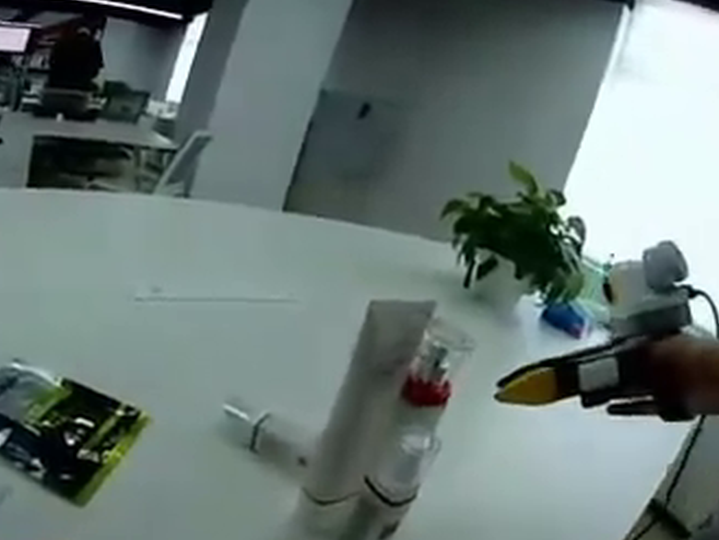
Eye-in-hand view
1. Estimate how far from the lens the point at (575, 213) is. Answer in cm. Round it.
253
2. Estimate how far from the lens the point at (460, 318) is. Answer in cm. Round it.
96
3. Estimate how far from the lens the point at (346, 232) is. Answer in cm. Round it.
137
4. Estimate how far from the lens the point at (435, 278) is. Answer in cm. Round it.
121
